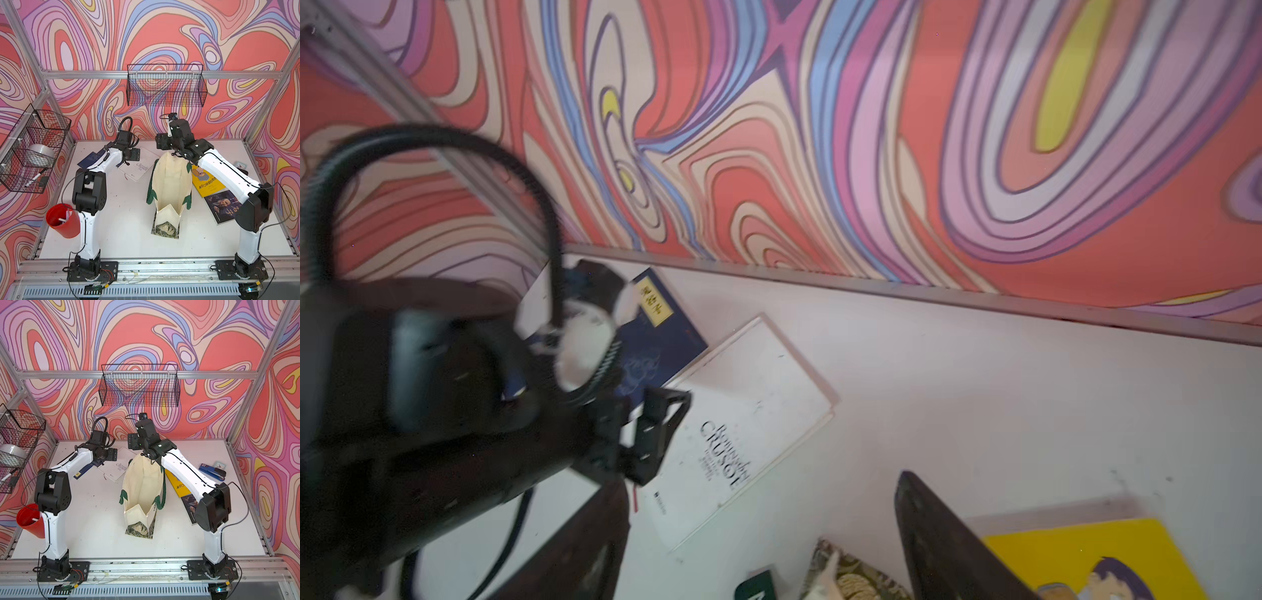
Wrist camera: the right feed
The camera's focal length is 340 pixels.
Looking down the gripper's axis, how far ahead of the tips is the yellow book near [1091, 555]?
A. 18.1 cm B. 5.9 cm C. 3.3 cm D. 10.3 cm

D.

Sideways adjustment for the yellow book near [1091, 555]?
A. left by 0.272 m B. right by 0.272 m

B.

